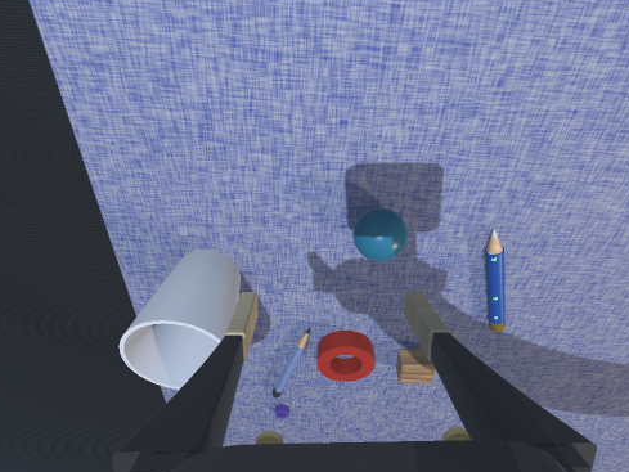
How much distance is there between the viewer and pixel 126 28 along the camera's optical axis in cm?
21.4

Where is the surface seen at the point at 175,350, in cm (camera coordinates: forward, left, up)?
(29.2, 10.9, -9.0)

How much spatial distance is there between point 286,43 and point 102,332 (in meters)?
1.979

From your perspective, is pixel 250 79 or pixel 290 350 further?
pixel 290 350

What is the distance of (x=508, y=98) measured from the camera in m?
0.231

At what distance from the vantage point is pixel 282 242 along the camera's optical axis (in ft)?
0.991

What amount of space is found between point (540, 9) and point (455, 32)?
0.045 meters

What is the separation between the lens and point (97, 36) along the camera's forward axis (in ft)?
0.711

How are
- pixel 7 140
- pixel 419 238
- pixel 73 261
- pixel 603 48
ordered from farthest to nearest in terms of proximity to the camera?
1. pixel 73 261
2. pixel 7 140
3. pixel 419 238
4. pixel 603 48

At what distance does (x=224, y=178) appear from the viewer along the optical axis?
269mm

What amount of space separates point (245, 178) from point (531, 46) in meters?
0.196

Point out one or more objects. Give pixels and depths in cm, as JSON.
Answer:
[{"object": "cup", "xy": [188, 304], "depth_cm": 24.8}, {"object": "block", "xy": [414, 367], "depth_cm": 36.1}, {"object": "marker", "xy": [495, 283], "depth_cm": 30.5}, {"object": "ball", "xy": [380, 234], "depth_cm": 25.2}, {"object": "pencil", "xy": [291, 365], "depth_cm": 38.3}, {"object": "nut", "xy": [282, 410], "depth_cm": 43.7}]

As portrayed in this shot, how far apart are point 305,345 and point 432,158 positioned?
0.703 ft

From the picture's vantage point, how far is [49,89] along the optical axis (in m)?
1.138

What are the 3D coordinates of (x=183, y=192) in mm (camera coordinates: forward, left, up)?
(277, 98, 33)

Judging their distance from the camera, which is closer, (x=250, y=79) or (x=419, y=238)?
(x=250, y=79)

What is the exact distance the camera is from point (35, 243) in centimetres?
149.7

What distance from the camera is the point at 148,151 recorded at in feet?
0.847
